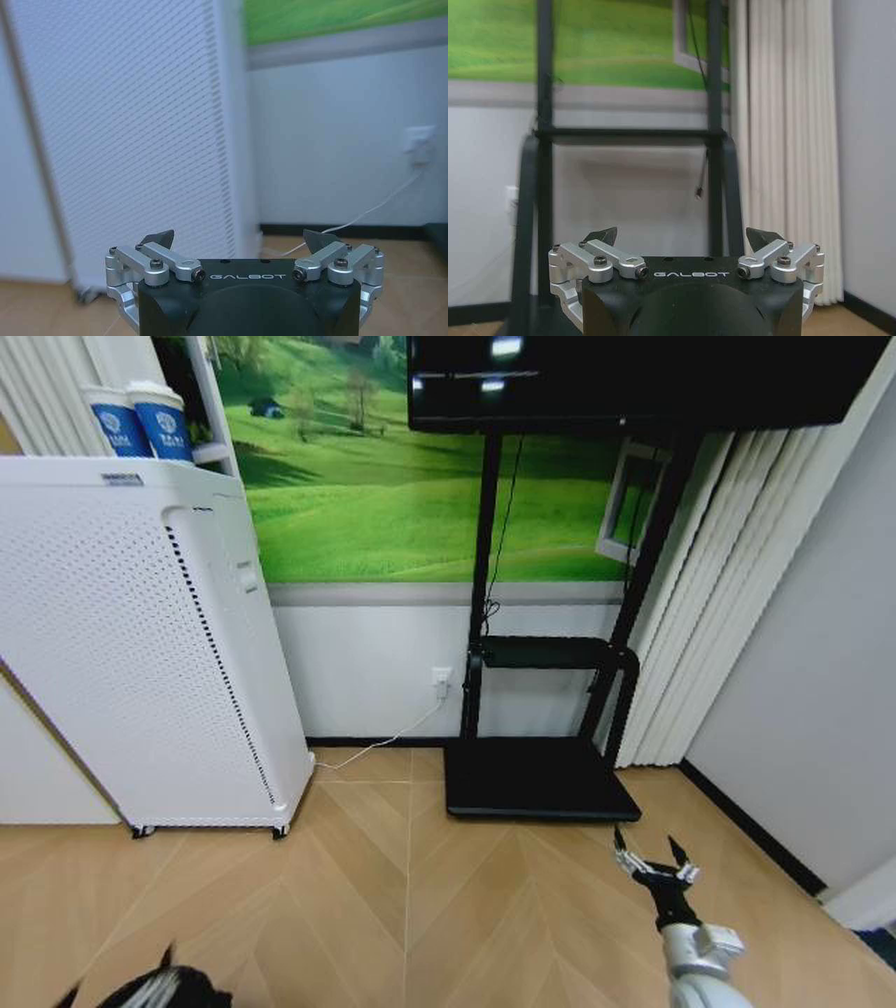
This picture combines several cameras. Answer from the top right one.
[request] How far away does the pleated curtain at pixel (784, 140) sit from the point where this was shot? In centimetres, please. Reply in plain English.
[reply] From the lens, the pleated curtain at pixel (784, 140) is about 92.1 centimetres away.
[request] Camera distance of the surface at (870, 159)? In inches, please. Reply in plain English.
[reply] The range from the camera to the surface at (870, 159) is 33.9 inches.
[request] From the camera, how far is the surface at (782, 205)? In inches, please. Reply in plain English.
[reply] Looking through the camera, the surface at (782, 205) is about 35.7 inches away.
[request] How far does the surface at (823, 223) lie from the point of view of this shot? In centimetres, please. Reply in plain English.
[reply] The depth of the surface at (823, 223) is 93.0 centimetres.
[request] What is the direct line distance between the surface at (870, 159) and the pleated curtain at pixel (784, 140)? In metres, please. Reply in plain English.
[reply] Going straight from the surface at (870, 159) to the pleated curtain at pixel (784, 140) covers 0.265 metres.
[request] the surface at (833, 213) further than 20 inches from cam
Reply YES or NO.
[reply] YES
